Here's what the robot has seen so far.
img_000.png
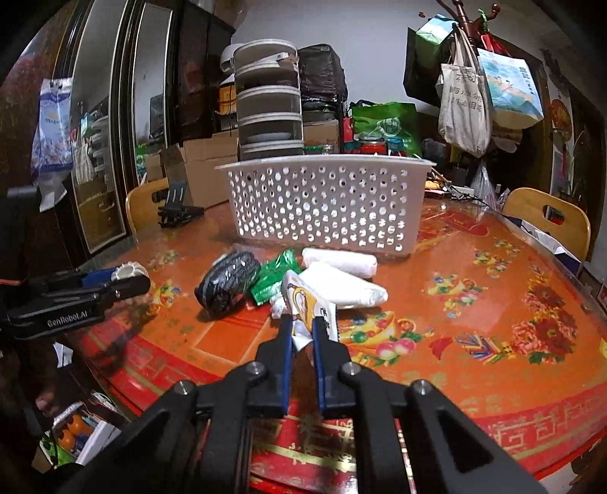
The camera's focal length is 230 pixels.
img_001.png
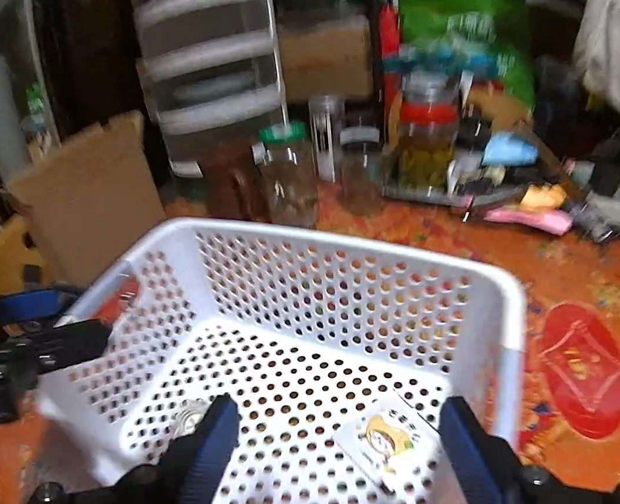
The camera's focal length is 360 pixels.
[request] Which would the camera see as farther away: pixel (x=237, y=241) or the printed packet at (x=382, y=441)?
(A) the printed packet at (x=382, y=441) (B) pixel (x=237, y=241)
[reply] B
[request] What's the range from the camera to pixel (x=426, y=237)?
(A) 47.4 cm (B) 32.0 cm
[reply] A
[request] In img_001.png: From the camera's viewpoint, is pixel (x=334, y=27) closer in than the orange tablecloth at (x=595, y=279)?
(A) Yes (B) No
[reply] B
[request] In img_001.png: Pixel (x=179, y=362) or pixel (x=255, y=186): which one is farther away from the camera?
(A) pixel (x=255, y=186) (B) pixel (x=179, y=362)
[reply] A
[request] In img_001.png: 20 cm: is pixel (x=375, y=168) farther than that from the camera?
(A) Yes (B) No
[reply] A
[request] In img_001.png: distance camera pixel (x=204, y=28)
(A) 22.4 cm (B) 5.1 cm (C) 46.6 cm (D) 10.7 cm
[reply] C
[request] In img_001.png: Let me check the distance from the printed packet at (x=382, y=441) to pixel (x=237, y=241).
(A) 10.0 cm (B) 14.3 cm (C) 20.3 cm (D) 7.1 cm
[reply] C
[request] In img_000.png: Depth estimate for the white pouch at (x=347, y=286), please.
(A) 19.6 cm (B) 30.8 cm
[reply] A
